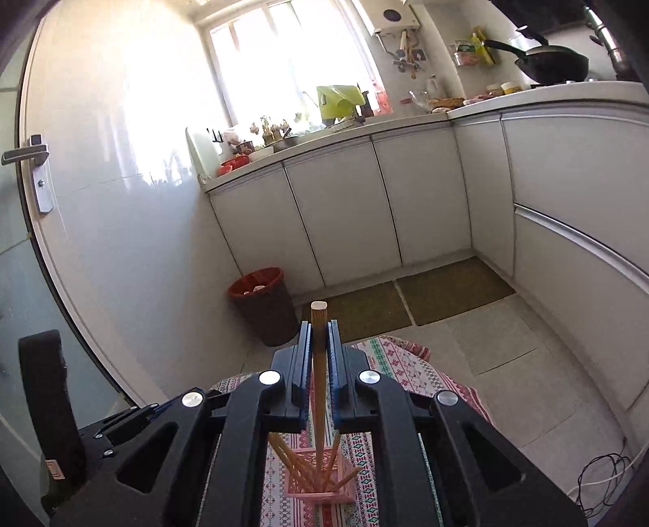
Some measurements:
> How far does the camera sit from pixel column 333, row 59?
127.1cm
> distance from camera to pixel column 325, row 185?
105.4cm
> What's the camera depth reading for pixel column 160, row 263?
70.2cm
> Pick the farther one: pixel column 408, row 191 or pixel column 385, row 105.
pixel column 385, row 105
